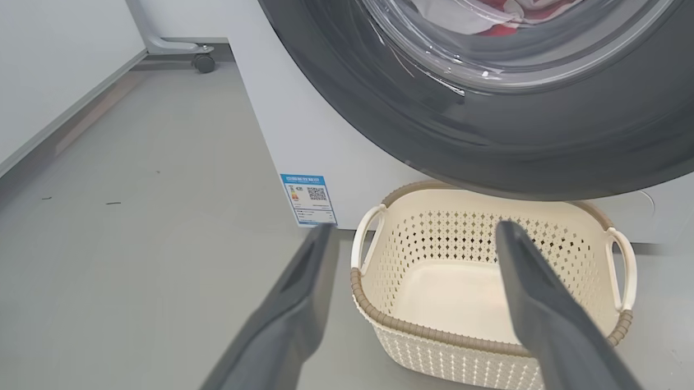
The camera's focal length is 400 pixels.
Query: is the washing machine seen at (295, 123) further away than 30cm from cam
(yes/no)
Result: Yes.
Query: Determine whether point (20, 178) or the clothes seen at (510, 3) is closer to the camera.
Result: That would be the clothes seen at (510, 3).
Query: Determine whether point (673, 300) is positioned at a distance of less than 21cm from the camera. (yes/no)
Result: No.
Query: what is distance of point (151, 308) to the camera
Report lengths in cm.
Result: Depth: 62.2cm.
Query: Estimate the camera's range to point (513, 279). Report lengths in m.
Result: Roughly 0.086m.
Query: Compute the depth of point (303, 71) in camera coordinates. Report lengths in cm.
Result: Maybe 43.9cm.
